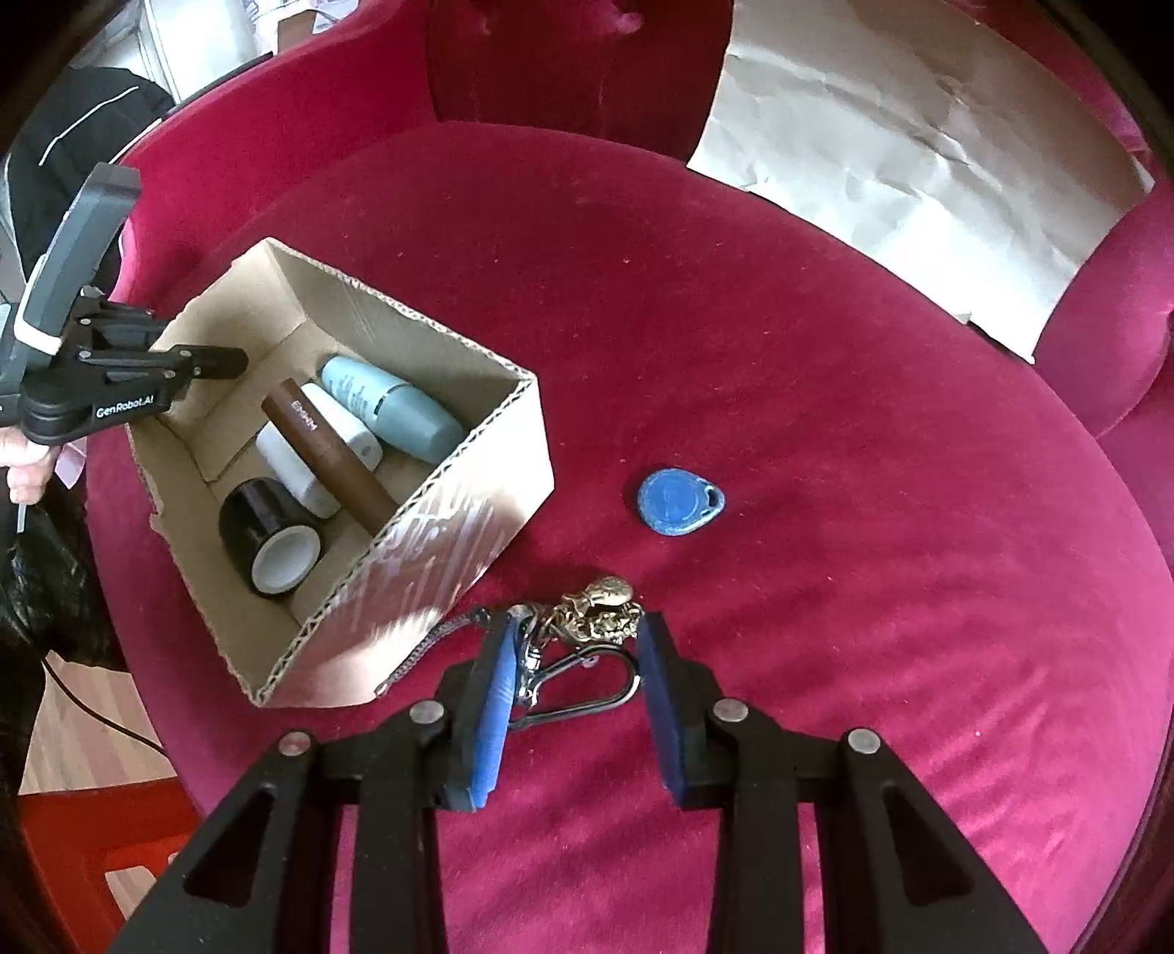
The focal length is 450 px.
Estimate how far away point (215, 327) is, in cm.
17.5
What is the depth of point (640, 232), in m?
0.236
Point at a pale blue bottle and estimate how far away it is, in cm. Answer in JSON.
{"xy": [388, 410], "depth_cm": 16.4}
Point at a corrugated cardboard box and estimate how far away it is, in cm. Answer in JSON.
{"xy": [439, 535], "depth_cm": 12.1}
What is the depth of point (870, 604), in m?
0.151
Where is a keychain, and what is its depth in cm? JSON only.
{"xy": [587, 624], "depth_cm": 14.5}
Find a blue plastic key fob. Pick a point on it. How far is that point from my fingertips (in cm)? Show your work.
Where the fingertips would meet: at (584, 634), depth ≈ 12.9 cm
Blue plastic key fob: at (678, 503), depth ≈ 16.9 cm
Ahead = object depth − fingertip depth = 16.9 − 12.9 = 4.0 cm
Right of the fingertips ≈ 3.6 cm
Down from the fingertips ≈ -3.9 cm
Total distance = √(ahead² + right² + down²) = √(4.0² + 3.6² + (-3.9)²) = 6.6 cm
